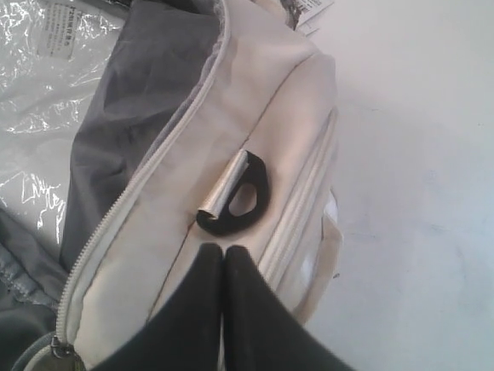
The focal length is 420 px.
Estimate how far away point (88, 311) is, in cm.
18.4
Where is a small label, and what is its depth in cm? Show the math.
Location: (63, 17)
Opposite edges: (43, 28), (75, 35)
Apparent size = sqrt((75 - 43)^2 + (35 - 28)^2) = 33 px
Actual size ≈ 2.9 cm
Distance from the camera = focal length * actual size / apparent size = 420 * 2.9 / 33 = 36.9 cm
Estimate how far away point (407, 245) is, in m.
0.396
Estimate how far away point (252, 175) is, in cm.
22.6
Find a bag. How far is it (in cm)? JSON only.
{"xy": [203, 141], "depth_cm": 23.4}
